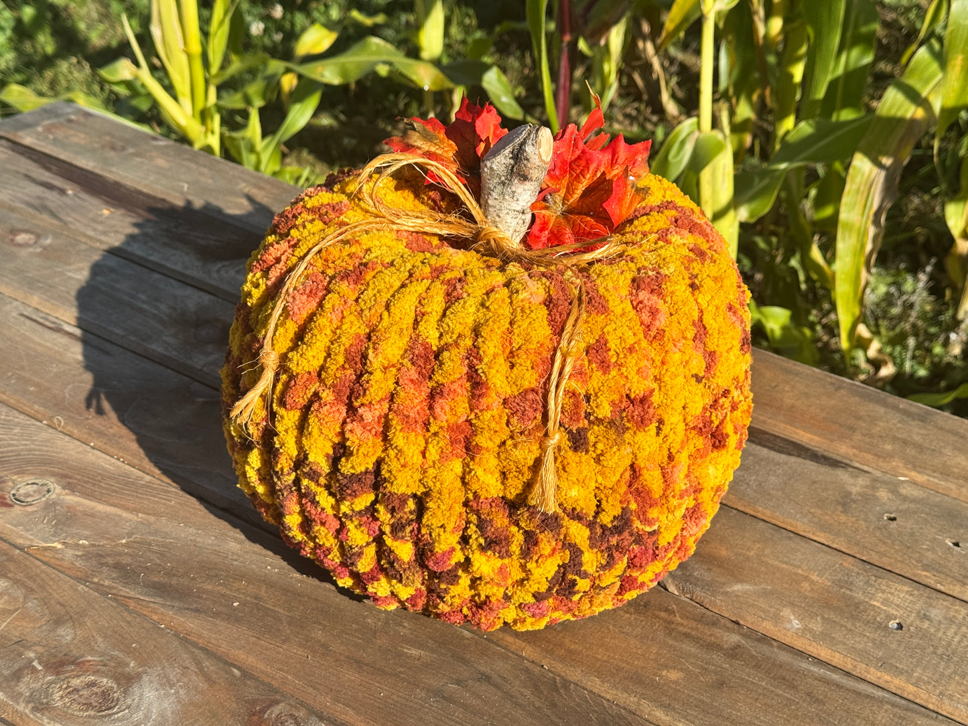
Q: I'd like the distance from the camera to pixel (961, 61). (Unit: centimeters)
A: about 91.0 centimeters
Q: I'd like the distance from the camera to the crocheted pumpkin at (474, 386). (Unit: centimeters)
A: about 63.3 centimeters
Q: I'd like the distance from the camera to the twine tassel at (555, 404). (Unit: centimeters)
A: about 62.5 centimeters
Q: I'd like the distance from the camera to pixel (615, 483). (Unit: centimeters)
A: about 64.6 centimeters
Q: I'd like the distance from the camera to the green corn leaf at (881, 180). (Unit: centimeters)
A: about 95.1 centimeters
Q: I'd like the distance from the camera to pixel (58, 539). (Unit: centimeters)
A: about 75.3 centimeters
